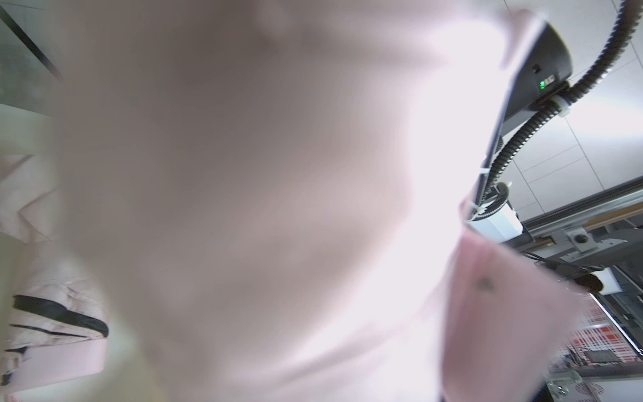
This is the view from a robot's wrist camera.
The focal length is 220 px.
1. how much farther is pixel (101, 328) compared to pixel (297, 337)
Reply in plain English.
The camera's distance to pixel (101, 328) is greater than its distance to pixel (297, 337) by 6.3 centimeters.
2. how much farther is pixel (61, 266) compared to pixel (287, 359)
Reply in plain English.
The camera's distance to pixel (61, 266) is greater than its distance to pixel (287, 359) by 5.5 centimeters.
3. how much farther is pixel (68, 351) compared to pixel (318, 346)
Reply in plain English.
The camera's distance to pixel (68, 351) is greater than its distance to pixel (318, 346) by 4.2 centimeters.
